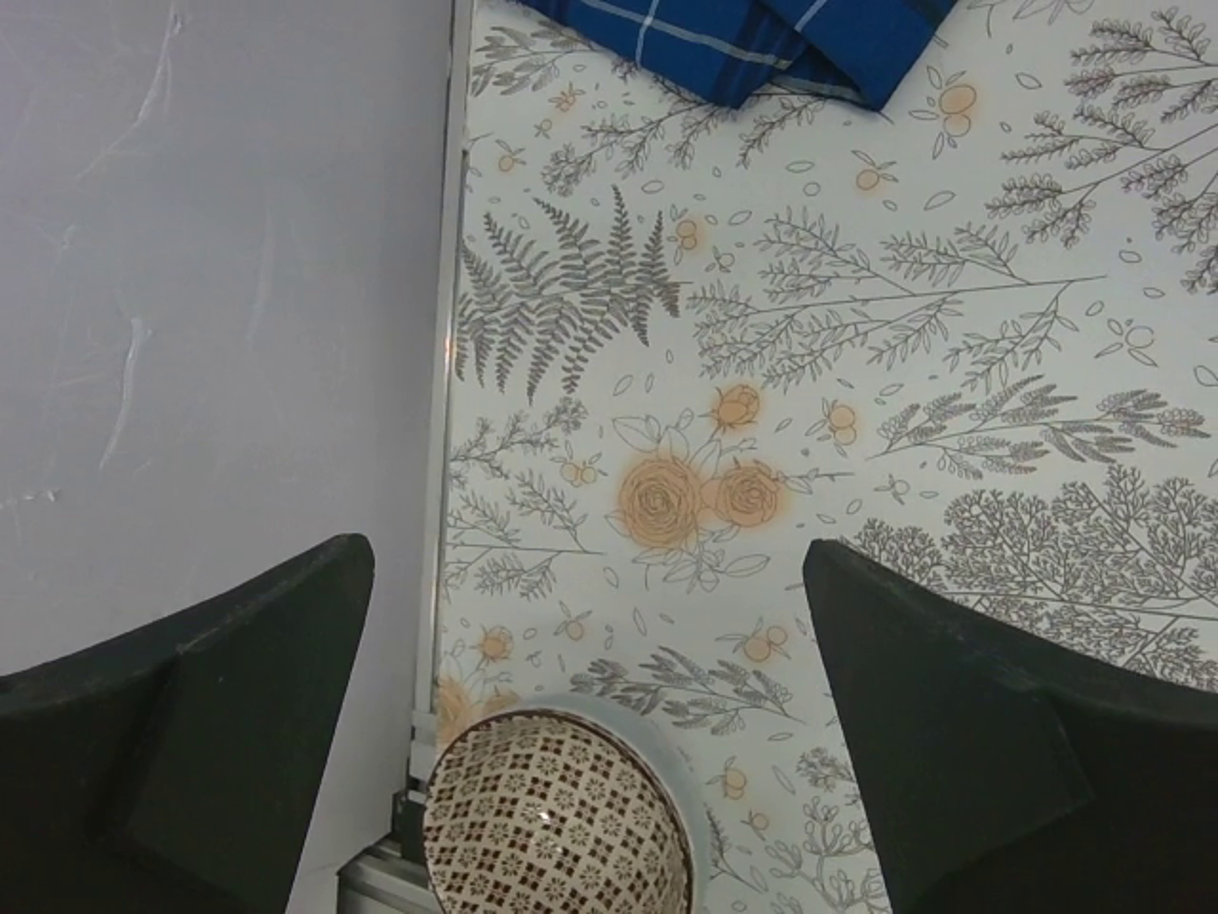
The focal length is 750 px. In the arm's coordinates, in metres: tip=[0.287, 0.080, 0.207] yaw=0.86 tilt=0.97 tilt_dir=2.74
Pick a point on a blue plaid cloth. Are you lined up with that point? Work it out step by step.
Blue plaid cloth: pixel (762, 39)
Going straight down, the gripper lands at: (775, 516)
Error right in the image ≈ 0.001 m
Error up in the image ≈ 0.197 m
Image right, in the arm's axes = (cos(yaw), sin(yaw)) = (cos(0.86), sin(0.86)) = (0.652, 0.758)
Image up, in the arm's axes = (-sin(yaw), cos(yaw)) = (-0.758, 0.652)
Move = error right × image right + error up × image up = 0.001 × (0.652, 0.758) + 0.197 × (-0.758, 0.652) = (-0.149, 0.129) m
Target = tip + move = (0.287, 0.080) + (-0.149, 0.129) = (0.138, 0.209) m
Length of the move = √((-0.149)² + 0.129²) = 0.197 m
Lined up (within 0.02 m)? 0.197 ≥ 0.02, so no
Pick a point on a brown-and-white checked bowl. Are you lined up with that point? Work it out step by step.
Brown-and-white checked bowl: pixel (552, 819)
Going straight down, the gripper lands at: (775, 516)
Error right in the image ≈ -0.076 m
Error up in the image ≈ -0.120 m
Image right, in the arm's axes = (cos(yaw), sin(yaw)) = (cos(0.86), sin(0.86)) = (0.652, 0.758)
Image up, in the arm's axes = (-sin(yaw), cos(yaw)) = (-0.758, 0.652)
Move = error right × image right + error up × image up = -0.076 × (0.652, 0.758) + (-0.120) × (-0.758, 0.652) = (0.041, -0.136) m
Target = tip + move = (0.287, 0.080) + (0.041, -0.136) = (0.328, -0.056) m
Length of the move = √(0.041² + (-0.136)²) = 0.142 m
Lined up (within 0.02 m)? 0.142 ≥ 0.02, so no
